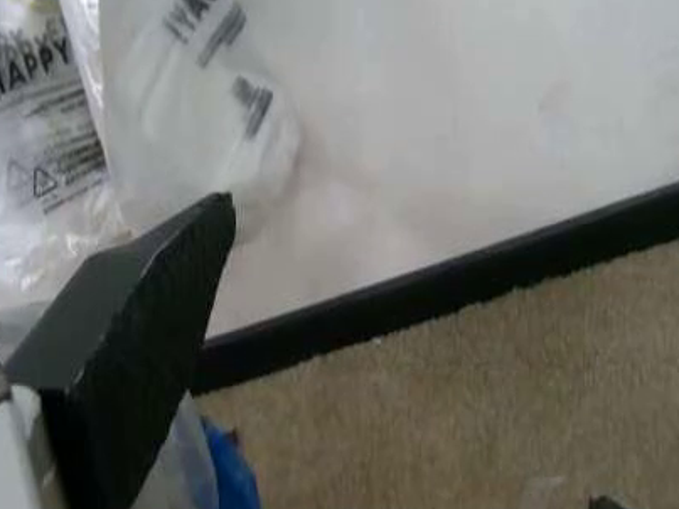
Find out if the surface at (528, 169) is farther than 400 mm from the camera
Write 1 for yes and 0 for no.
1
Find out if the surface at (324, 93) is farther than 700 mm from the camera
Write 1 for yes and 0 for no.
0
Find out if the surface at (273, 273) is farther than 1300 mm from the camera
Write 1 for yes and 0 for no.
0
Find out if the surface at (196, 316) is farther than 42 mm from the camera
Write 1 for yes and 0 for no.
1
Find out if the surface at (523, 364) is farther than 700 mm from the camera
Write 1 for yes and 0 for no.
0
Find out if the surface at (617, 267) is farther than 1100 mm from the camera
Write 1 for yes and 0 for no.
0
